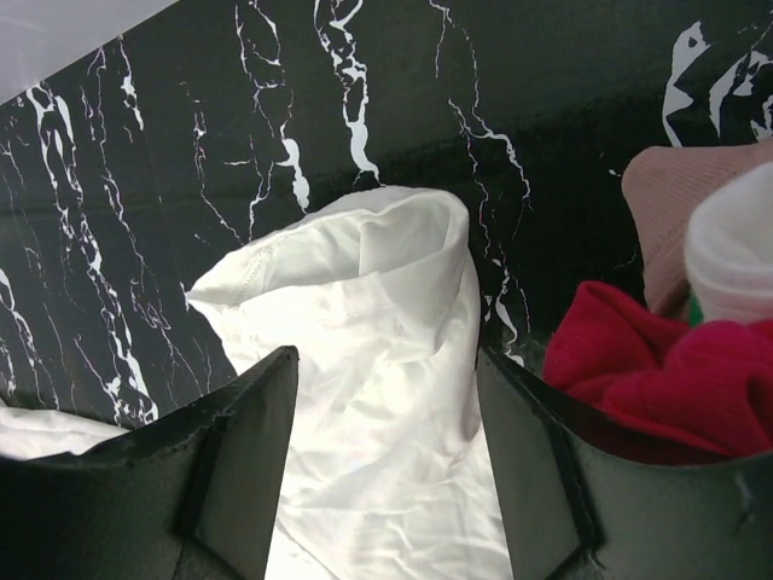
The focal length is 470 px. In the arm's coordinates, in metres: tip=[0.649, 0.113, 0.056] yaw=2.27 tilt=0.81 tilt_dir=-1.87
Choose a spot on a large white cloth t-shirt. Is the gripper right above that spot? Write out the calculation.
Large white cloth t-shirt: pixel (366, 284)
Going straight down, the gripper lands at: (413, 340)
Gap right in the image ≈ -0.019 m
Gap up in the image ≈ 0.018 m
Image right, in the arm's axes = (cos(yaw), sin(yaw)) = (cos(2.27), sin(2.27)) = (-0.644, 0.765)
Image up, in the arm's axes = (-sin(yaw), cos(yaw)) = (-0.765, -0.644)
Move = gap right × image right + gap up × image up = -0.019 × (-0.644, 0.765) + 0.018 × (-0.765, -0.644) = (-0.002, -0.026) m
Target = tip + move = (0.649, 0.113) + (-0.002, -0.026) = (0.647, 0.087) m
Length of the move = √((-0.002)² + (-0.026)²) = 0.026 m
Lined up (within 0.02 m)? 0.026 ≥ 0.02, so no
